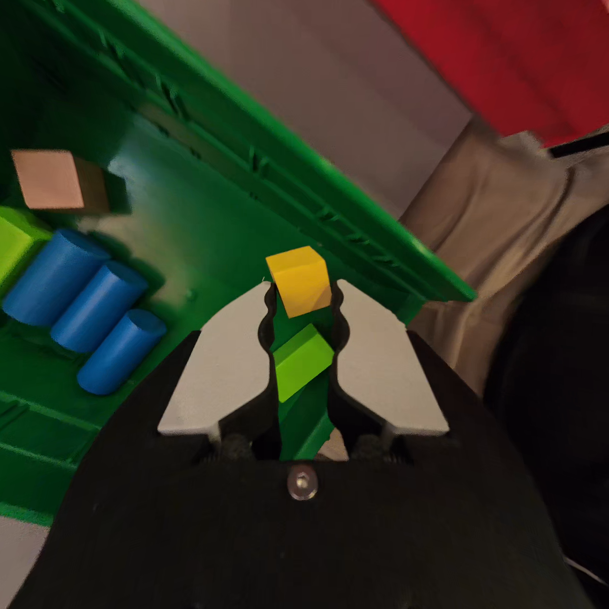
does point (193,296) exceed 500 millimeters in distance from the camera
no
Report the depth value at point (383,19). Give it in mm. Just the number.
187
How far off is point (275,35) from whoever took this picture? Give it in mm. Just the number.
178
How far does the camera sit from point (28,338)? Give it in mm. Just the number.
191
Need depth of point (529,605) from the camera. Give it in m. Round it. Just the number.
0.04
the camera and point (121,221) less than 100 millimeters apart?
no
